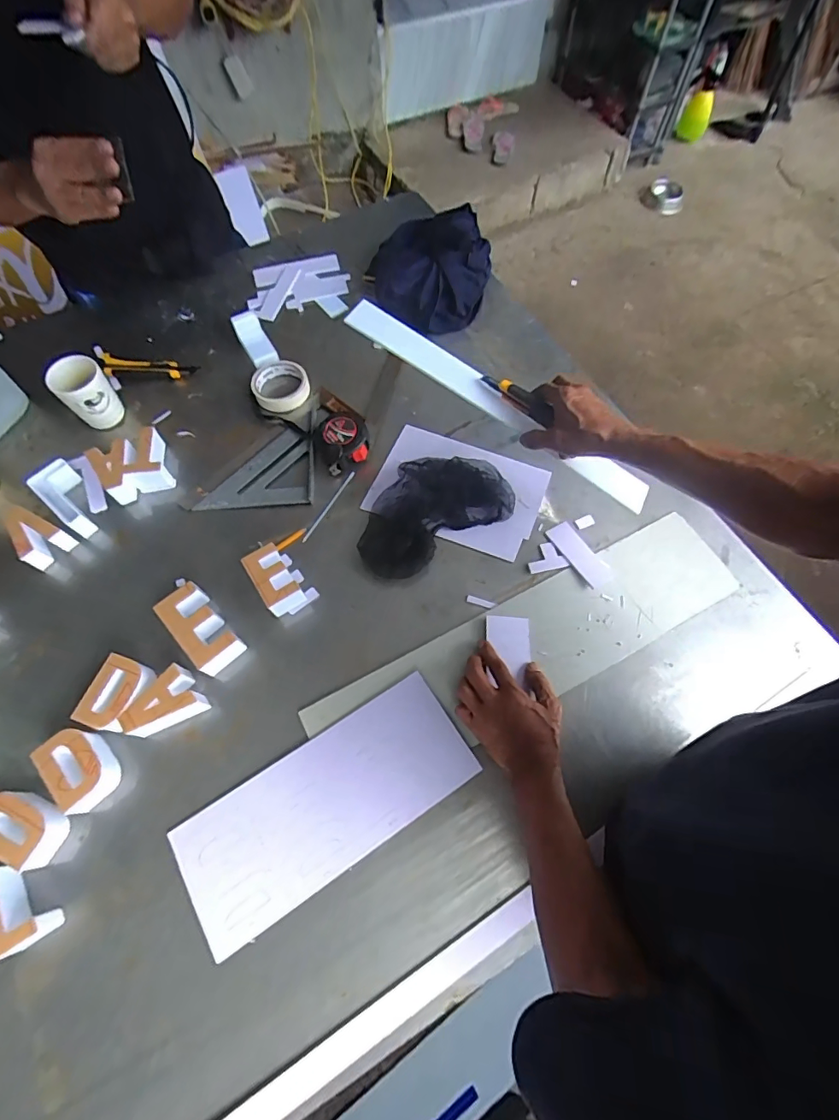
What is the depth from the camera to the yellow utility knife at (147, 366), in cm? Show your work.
Opposite edges: (96, 355), (198, 369)
Real span across the line of sight ≈ 17.4 cm
Span in pixels = √((198 − 96)² + (369 − 355)²) = 103 px
Focal length ≈ 490 px
Distance from the camera = focal length × real span ÷ span in pixels = 490 × 17.4 ÷ 103 = 82.8 cm
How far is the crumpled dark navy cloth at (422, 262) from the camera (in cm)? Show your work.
Opposite edges: (434, 215), (434, 337)
Real span across the line of sight ≈ 21.9 cm
Span in pixels = 337 − 215 = 122 px
Distance from the camera = focal length × real span ÷ span in pixels = 490 × 21.9 ÷ 122 = 88.0 cm
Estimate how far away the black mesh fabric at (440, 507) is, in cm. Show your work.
Opposite edges: (360, 560), (501, 474)
Real span across the line of sight ≈ 24.1 cm
Span in pixels = √((501 − 360)² + (560 − 474)²) = 165 px
Distance from the camera = focal length × real span ÷ span in pixels = 490 × 24.1 ÷ 165 = 71.6 cm
